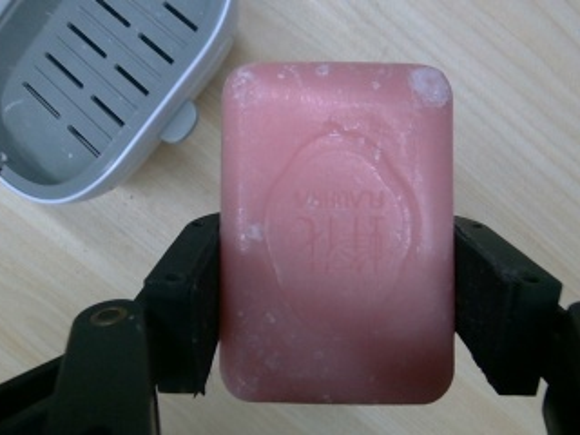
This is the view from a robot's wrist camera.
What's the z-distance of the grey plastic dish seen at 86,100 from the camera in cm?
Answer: 16.9
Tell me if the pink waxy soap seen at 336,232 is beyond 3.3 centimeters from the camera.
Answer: Yes.
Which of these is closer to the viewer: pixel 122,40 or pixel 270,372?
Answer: pixel 270,372
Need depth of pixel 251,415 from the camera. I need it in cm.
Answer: 22.2
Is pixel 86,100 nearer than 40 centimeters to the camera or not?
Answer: Yes.
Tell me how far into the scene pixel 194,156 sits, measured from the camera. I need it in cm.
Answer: 20.5
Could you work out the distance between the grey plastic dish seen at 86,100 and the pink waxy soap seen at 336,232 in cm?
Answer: 14.0
